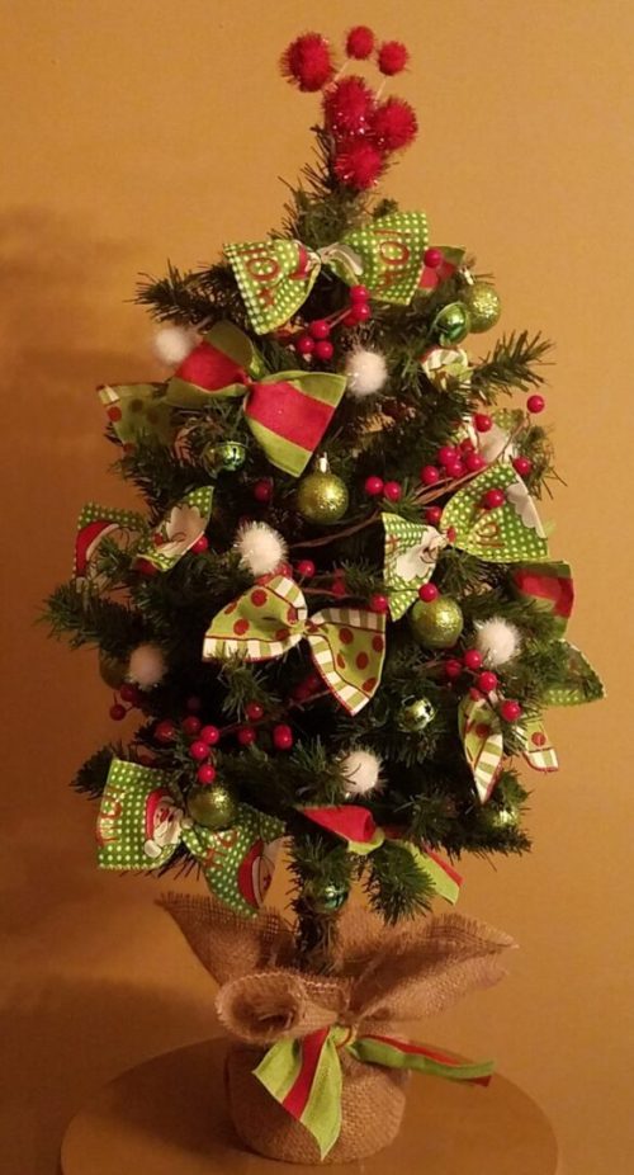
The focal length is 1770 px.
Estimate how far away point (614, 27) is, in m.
1.392
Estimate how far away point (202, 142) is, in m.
1.399
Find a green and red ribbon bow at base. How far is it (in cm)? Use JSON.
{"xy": [322, 1072], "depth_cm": 111.5}
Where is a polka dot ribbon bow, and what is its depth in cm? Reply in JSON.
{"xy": [349, 258], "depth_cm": 110.2}
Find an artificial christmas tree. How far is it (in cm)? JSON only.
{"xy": [330, 622], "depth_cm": 109.0}
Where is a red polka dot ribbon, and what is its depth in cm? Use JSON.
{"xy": [292, 624], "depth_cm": 106.9}
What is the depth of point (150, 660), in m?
1.111
